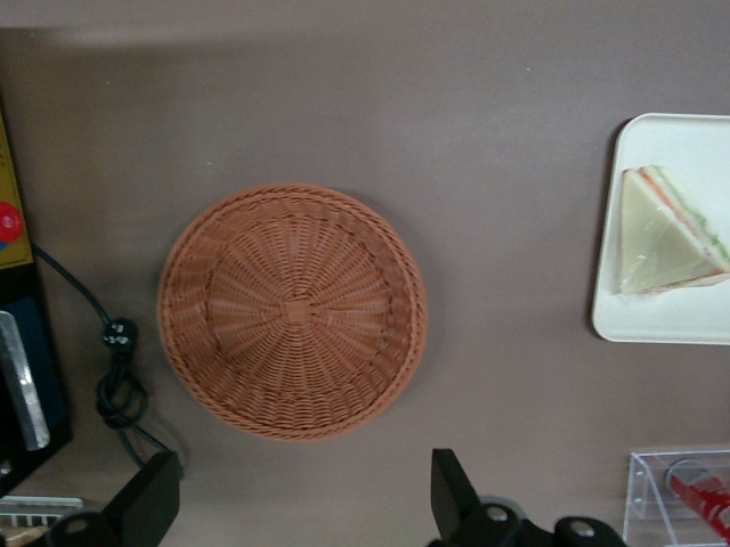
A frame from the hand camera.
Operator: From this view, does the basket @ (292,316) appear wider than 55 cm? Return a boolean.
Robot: False
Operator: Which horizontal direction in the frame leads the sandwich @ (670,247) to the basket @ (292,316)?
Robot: Left
